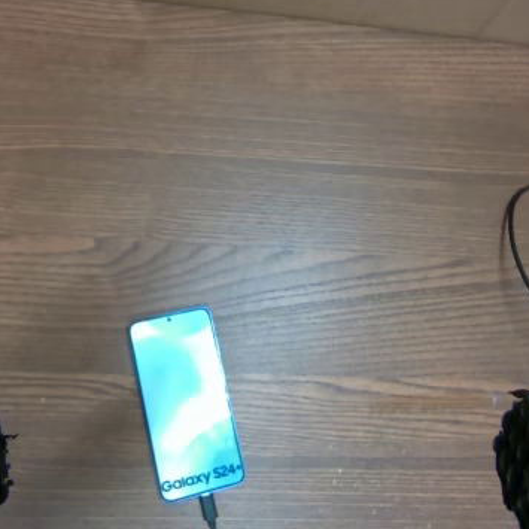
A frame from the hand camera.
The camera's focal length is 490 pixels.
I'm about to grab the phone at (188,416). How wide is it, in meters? 0.073 m
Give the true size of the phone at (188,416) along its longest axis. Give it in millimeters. 158 mm
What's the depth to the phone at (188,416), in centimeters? 42.5 cm
